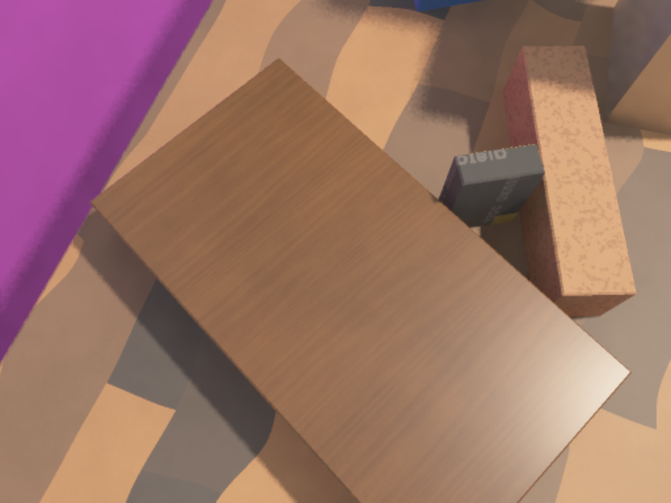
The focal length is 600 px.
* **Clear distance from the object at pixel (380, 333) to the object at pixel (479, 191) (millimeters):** 4
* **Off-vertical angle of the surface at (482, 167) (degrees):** 90
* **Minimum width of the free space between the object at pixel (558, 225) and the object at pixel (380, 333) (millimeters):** 4
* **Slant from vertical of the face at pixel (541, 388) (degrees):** 90
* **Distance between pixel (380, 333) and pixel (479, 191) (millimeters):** 72
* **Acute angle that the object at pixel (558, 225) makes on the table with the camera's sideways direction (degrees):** 89
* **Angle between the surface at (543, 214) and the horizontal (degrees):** 89
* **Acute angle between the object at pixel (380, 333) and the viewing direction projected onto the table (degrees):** 44
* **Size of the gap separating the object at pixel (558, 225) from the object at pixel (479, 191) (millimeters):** 4
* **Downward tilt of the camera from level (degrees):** 69
